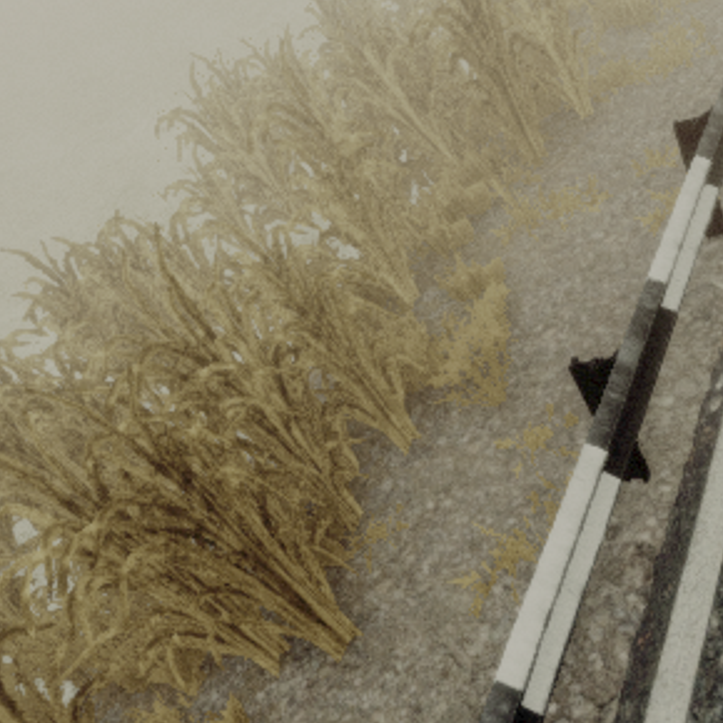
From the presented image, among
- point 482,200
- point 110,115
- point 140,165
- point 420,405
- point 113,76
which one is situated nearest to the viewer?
point 420,405

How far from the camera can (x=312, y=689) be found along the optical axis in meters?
4.34

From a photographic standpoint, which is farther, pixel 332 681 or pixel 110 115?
pixel 110 115

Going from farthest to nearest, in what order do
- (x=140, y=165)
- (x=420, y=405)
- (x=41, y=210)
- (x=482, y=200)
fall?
(x=41, y=210) > (x=140, y=165) > (x=482, y=200) > (x=420, y=405)

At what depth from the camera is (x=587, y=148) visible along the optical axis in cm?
681

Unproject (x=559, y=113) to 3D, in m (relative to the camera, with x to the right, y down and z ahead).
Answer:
(1.97, -2.45, 7.54)

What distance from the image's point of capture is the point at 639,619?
3558 millimetres

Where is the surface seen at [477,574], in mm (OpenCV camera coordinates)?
(641, 1126, 4245)

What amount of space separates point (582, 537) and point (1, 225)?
656 inches

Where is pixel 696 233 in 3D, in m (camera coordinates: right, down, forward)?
(1.82, -0.70, 4.07)

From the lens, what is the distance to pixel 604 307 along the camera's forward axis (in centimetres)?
522

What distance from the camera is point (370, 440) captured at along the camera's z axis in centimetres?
553

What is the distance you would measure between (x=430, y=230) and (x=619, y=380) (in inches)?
141

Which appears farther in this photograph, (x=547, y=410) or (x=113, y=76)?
(x=113, y=76)

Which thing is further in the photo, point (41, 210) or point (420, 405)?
point (41, 210)

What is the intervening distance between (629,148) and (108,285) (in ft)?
15.9

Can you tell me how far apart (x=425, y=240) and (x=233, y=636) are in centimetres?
377

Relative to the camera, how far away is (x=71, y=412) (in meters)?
5.97

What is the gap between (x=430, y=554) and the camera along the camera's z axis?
4.55 m

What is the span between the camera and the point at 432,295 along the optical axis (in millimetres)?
6399

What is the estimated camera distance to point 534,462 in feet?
15.1
